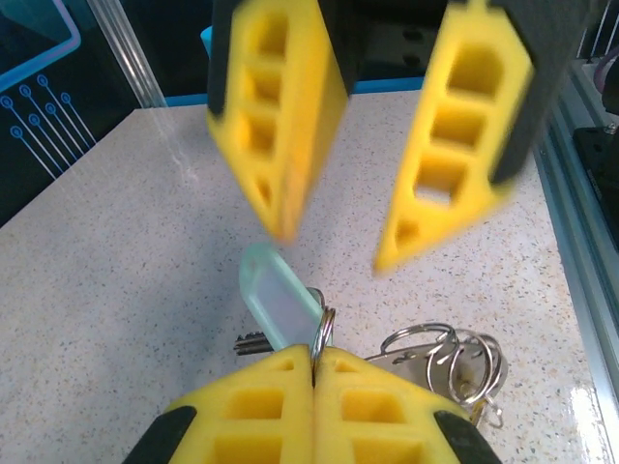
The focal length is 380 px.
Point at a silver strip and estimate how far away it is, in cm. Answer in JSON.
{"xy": [133, 65], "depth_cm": 74.6}
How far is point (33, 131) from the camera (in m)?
0.59
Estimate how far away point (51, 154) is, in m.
0.62
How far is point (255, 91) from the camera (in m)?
0.10
